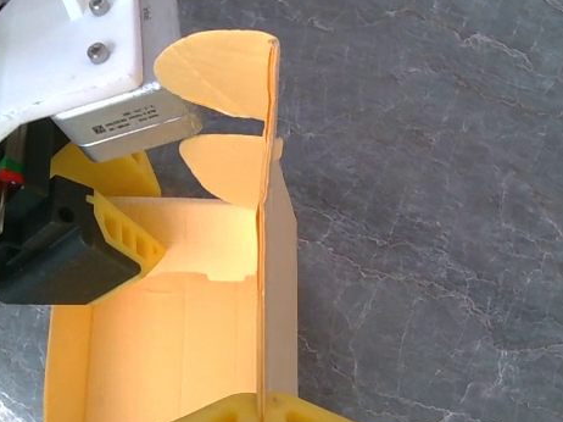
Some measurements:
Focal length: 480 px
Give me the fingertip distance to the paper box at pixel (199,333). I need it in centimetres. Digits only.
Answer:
16.6
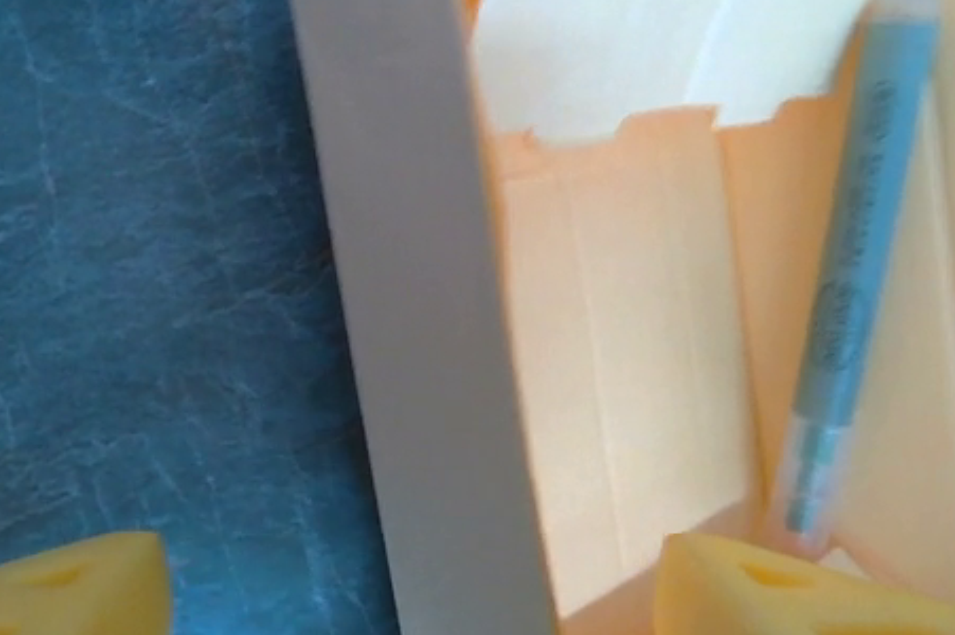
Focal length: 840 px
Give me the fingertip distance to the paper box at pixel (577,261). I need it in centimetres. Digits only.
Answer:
7.3
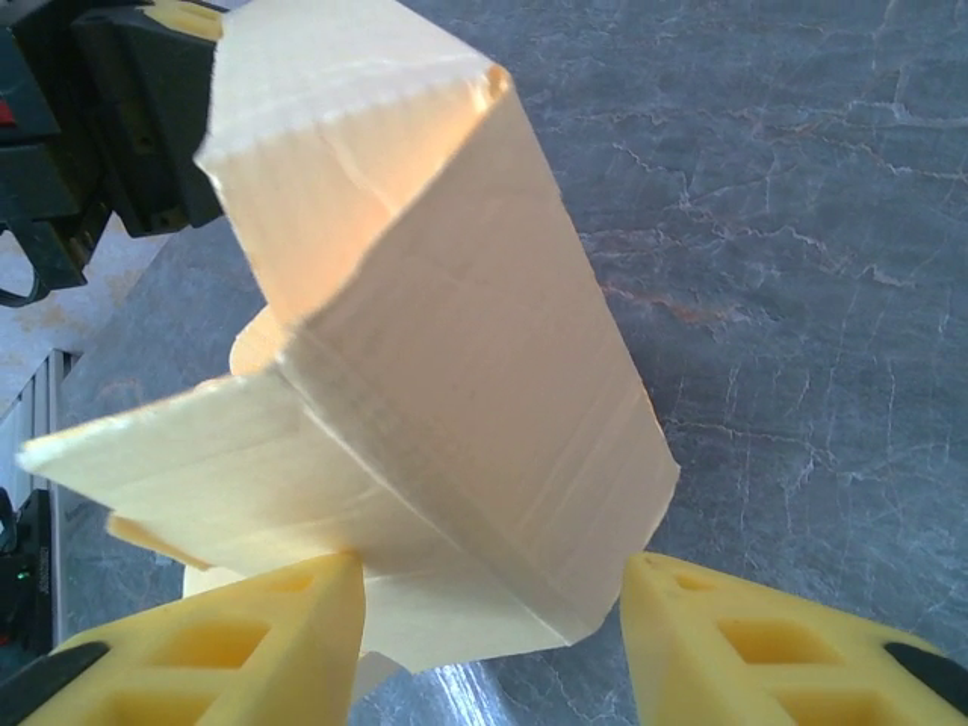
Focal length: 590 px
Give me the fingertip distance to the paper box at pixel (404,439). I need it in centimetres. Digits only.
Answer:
3.4
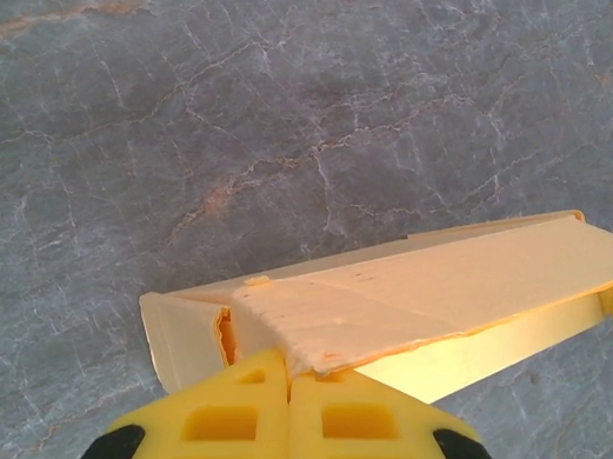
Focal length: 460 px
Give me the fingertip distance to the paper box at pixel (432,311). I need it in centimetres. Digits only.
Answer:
4.1
